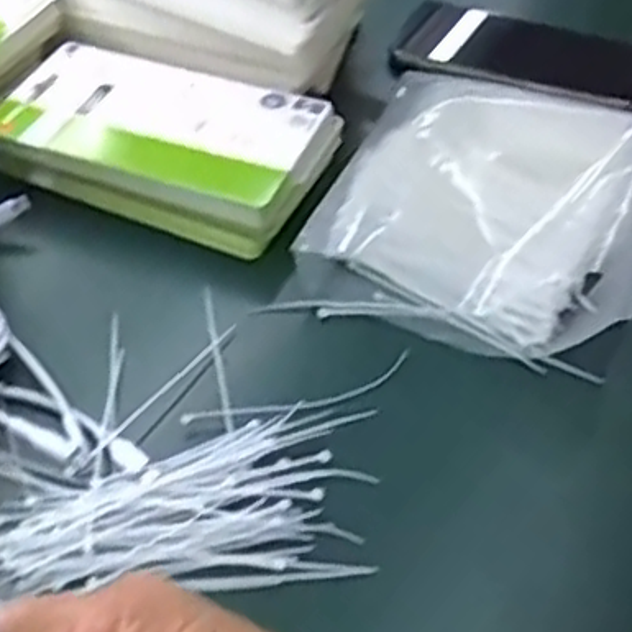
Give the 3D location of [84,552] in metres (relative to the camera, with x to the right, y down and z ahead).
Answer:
(-0.095, 0.097, 0.414)

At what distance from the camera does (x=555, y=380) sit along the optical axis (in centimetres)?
48.9

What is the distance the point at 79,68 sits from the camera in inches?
23.38

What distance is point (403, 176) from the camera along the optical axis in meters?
0.533

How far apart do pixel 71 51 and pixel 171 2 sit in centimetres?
7.2

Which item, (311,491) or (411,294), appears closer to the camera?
(311,491)

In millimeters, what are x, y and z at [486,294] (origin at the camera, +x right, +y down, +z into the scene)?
(85, -11, 511)

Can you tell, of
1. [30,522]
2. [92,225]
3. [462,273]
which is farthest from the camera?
[92,225]

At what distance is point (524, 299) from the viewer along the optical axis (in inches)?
19.94

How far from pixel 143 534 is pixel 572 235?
0.252m

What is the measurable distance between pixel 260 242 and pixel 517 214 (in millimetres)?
135

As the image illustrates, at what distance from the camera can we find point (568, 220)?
513 mm

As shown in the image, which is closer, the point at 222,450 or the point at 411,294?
the point at 222,450

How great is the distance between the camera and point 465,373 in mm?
494

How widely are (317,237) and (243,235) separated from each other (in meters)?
0.039

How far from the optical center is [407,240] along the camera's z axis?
0.529 meters

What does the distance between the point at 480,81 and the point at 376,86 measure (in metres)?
0.074

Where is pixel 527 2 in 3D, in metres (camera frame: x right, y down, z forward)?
(0.229, -0.339, 1.096)

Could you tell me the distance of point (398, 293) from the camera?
0.526m

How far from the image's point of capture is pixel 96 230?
1.907ft

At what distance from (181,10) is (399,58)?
0.150 meters

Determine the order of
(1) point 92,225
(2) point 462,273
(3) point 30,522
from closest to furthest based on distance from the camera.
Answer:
(3) point 30,522 → (2) point 462,273 → (1) point 92,225

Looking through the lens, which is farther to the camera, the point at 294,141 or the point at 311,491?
the point at 294,141
